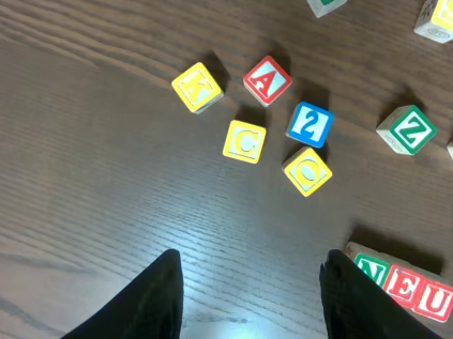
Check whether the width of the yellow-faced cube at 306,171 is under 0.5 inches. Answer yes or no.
no
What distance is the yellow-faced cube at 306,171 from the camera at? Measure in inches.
11.1
